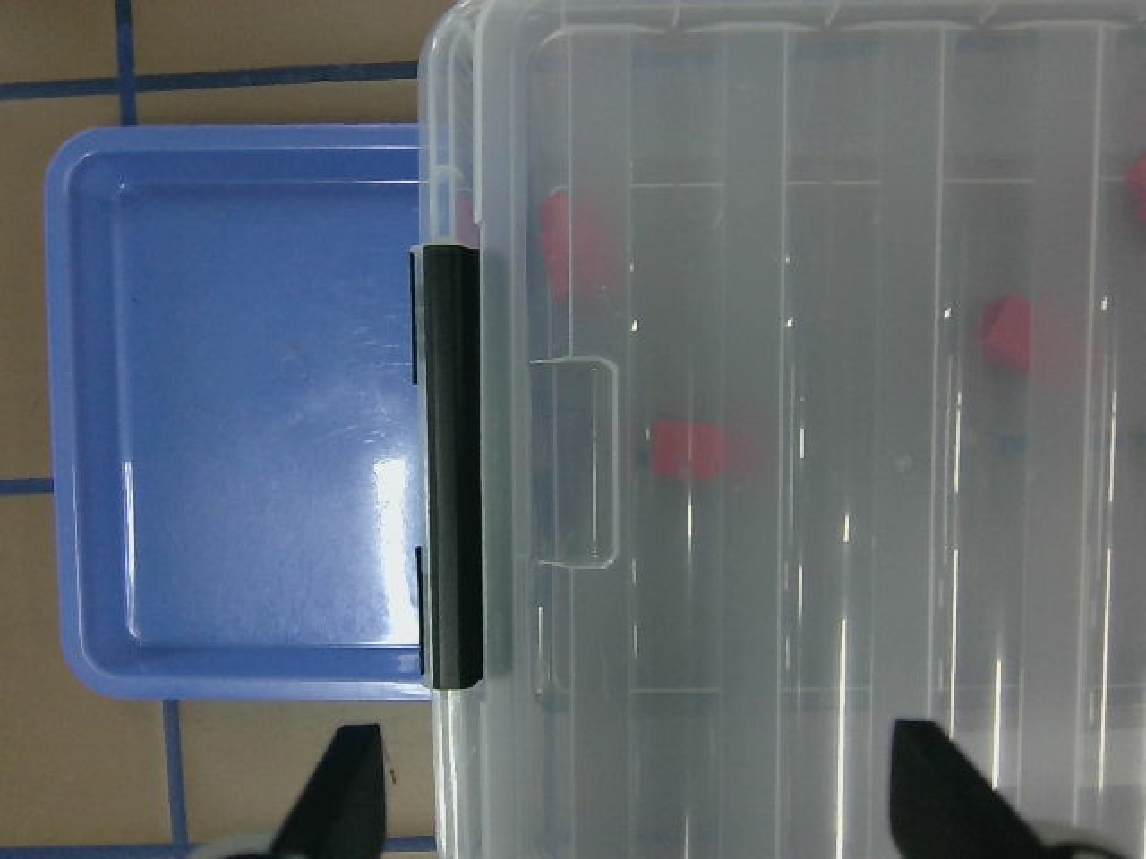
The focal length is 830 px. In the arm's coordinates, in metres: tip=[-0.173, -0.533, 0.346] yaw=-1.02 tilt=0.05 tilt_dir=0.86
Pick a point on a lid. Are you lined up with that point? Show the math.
Lid: at (240, 514)
Where the gripper would land: (607, 494)
Error right in the image ~ -0.224 m
Error up in the image ~ -0.010 m
Image right, in the arm's axes = (cos(yaw), sin(yaw)) = (cos(-1.02), sin(-1.02)) = (0.523, -0.852)
Image up, in the arm's axes = (-sin(yaw), cos(yaw)) = (0.852, 0.523)
Move = error right * image right + error up * image up = -0.224 * (0.523, -0.852) + (-0.010) * (0.852, 0.523) = (-0.126, 0.186) m
Goal = tip + move = (-0.173, -0.533) + (-0.126, 0.186) = (-0.299, -0.347) m
Length of the move = sqrt((-0.126)**2 + 0.186**2) = 0.225 m
Lined up (within 0.02 m)? 0.225 >= 0.02, so no
